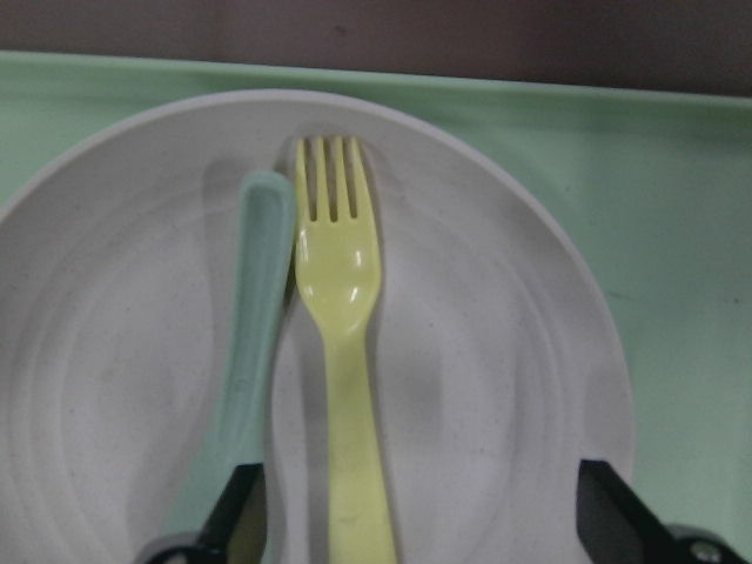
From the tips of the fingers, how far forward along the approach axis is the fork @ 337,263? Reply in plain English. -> In the gripper's forward direction, the gap from the tips to the fork @ 337,263 measures 1.0 cm.
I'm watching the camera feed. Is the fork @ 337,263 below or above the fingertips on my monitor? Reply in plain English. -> In the photo, the fork @ 337,263 is above the fingertips.
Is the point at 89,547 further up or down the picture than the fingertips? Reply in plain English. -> In the picture, the point at 89,547 appears further down.
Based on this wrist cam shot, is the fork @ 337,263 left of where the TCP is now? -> Yes
